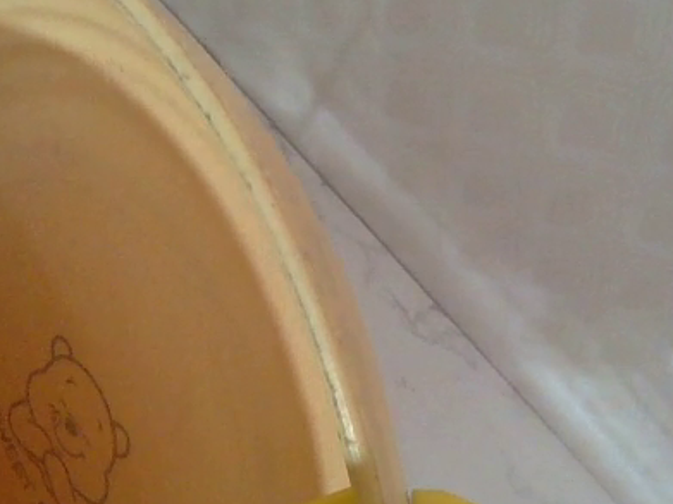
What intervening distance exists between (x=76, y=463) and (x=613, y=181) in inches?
10.60

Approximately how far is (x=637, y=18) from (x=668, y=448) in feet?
0.883

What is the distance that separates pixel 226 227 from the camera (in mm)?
107

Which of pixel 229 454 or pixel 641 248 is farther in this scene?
pixel 641 248

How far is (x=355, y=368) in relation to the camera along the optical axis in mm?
74

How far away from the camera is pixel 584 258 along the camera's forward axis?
35.6 cm

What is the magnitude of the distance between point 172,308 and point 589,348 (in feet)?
1.065

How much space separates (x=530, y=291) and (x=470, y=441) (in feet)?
0.324

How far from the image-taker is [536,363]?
420 mm

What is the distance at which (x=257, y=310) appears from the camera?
0.108 m

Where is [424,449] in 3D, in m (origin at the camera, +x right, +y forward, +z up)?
(0.050, 0.382, -0.113)

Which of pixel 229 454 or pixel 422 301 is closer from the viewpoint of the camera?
pixel 229 454

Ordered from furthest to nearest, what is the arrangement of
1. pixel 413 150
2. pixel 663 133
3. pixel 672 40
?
pixel 413 150 > pixel 663 133 > pixel 672 40

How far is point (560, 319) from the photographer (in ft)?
1.275

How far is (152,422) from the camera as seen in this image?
0.131 m

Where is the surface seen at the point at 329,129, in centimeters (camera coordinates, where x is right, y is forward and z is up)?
(-0.3, 39.6, 7.1)

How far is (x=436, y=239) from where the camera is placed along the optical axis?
404 millimetres
